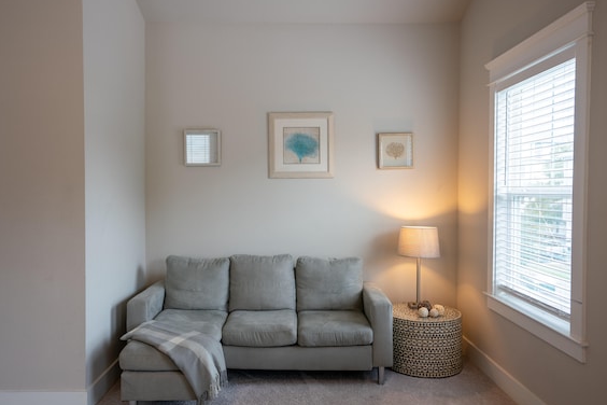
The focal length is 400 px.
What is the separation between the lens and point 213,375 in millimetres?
2425

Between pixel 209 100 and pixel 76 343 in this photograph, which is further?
pixel 209 100

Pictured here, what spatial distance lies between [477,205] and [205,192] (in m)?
2.31

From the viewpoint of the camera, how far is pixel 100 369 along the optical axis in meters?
2.71

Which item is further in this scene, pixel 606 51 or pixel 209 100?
pixel 209 100

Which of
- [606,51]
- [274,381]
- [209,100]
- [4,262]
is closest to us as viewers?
[606,51]

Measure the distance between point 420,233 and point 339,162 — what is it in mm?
939

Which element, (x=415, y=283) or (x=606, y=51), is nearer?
(x=606, y=51)

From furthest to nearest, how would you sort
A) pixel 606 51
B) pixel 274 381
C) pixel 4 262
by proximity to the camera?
1. pixel 274 381
2. pixel 4 262
3. pixel 606 51

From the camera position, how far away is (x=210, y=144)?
142 inches

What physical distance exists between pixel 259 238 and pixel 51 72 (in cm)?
203

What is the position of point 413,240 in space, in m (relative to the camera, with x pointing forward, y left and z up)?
(3.27, -0.89, -0.31)

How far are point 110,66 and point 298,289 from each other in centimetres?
224

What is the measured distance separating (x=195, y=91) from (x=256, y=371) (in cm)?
244

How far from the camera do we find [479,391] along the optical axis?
9.31ft

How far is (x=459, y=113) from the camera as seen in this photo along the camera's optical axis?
362 cm

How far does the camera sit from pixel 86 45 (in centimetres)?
252

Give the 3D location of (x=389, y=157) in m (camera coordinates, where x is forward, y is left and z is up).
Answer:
(3.62, -0.76, 0.40)

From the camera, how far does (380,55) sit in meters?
3.63

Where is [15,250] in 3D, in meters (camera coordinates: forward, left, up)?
(2.50, 1.83, -0.31)

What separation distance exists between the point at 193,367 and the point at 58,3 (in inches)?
94.9

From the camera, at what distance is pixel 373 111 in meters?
3.63

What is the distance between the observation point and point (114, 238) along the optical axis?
9.63ft
